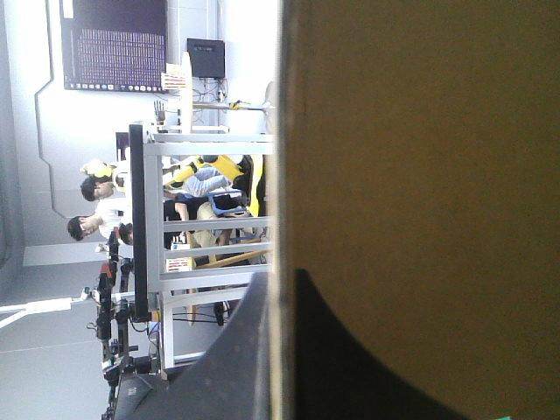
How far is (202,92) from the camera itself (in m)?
5.417

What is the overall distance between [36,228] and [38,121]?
1408 millimetres

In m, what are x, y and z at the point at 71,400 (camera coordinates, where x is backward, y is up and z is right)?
(-3.515, -1.706, -1.649)

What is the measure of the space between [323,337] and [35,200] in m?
6.339

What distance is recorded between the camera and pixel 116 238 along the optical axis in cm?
266.3

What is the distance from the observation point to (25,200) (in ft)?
18.310

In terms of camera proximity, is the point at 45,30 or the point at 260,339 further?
the point at 45,30

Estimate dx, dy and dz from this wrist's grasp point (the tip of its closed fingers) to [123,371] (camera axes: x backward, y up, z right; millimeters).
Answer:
(-1968, -845, -731)

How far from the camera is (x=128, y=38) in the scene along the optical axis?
211.99 inches

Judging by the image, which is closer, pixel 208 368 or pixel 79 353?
pixel 208 368

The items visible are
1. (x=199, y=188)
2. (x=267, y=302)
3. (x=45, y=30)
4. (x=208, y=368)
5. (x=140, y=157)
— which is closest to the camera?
(x=208, y=368)

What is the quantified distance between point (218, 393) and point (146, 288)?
6.015 feet

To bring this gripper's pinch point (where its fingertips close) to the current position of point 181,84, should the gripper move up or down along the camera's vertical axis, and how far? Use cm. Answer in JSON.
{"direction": "up", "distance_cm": 87.0}

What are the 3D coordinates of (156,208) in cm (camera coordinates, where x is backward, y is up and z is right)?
(-173.1, -8.1, -48.0)

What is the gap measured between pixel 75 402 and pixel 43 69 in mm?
3815

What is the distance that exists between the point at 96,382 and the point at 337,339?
13.909ft

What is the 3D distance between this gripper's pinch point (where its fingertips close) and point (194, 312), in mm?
3243

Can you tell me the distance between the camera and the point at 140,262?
176.1cm

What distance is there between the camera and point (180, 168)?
358.0 cm

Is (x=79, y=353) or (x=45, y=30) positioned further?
(x=45, y=30)

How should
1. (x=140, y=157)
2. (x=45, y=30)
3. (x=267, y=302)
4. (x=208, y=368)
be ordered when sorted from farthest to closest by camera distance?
1. (x=45, y=30)
2. (x=140, y=157)
3. (x=267, y=302)
4. (x=208, y=368)

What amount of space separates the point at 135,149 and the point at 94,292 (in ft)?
2.445

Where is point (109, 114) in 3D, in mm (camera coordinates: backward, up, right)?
(-5548, 949, -2124)

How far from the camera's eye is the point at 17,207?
18.206 feet

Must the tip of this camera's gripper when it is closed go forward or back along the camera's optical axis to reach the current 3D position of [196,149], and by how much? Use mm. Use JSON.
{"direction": "forward", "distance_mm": 1553}

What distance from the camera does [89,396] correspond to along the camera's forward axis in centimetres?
355.4

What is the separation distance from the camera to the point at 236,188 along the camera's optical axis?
149.68 inches
